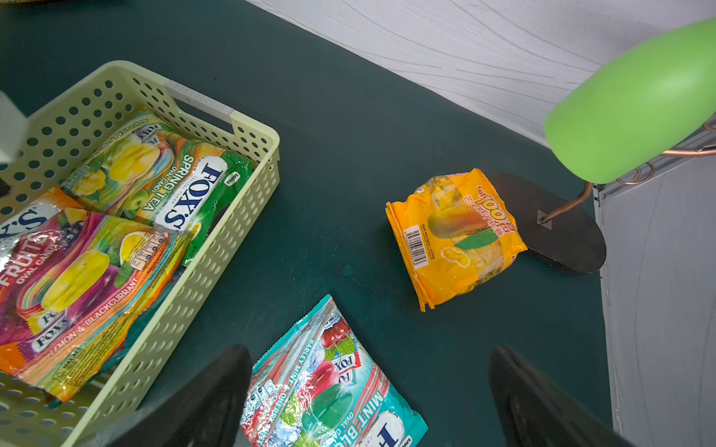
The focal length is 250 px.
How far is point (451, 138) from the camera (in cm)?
47.8
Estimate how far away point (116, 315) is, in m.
0.221
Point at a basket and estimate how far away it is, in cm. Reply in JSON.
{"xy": [71, 126], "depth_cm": 26.5}
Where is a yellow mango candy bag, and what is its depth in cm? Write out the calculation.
Position in the image: (453, 225)
Opposite edges: (427, 181), (477, 285)
Span in pixels = sqrt((477 - 427)**2 + (285 - 181)**2) = 115 px
Actual span ~ 14.5 cm
Distance = focal length * actual span / span in pixels = 250 * 14.5 / 115 = 31.5 cm
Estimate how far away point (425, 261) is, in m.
0.307
